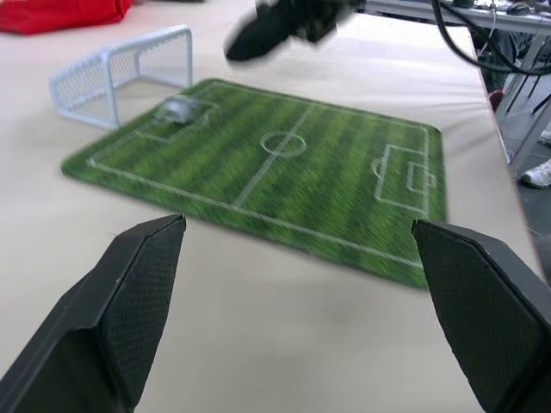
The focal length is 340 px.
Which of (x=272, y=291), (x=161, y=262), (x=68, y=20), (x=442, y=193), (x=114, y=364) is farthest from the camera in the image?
(x=68, y=20)

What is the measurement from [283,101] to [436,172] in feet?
0.519

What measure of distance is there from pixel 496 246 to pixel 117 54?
26.0 centimetres

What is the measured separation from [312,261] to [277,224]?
30 millimetres

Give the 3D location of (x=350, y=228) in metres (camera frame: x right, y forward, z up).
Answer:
(0.041, 0.186, -0.012)

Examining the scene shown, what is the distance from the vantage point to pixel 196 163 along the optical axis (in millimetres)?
230

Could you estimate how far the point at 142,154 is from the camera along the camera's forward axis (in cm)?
23.4

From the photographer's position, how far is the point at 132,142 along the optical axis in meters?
0.247

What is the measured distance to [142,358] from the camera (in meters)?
0.071

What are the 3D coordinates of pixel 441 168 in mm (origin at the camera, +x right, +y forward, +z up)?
(121, 247, 28)

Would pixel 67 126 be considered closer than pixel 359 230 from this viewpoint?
No

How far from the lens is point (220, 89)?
34.1cm

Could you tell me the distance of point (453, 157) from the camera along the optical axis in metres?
0.263

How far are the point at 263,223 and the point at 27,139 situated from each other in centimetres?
19.5

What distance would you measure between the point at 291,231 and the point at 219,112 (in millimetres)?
162

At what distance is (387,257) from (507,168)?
16.1 cm

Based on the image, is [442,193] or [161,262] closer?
[161,262]

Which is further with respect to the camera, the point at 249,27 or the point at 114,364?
the point at 249,27

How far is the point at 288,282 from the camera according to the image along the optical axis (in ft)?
0.516

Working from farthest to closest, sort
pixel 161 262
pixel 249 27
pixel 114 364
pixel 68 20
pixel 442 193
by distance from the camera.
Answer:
pixel 68 20
pixel 249 27
pixel 442 193
pixel 161 262
pixel 114 364

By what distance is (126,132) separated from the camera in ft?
0.849

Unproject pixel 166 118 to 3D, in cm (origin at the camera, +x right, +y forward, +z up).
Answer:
(-9.0, 28.2, 7.3)

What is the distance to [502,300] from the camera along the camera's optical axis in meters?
0.063
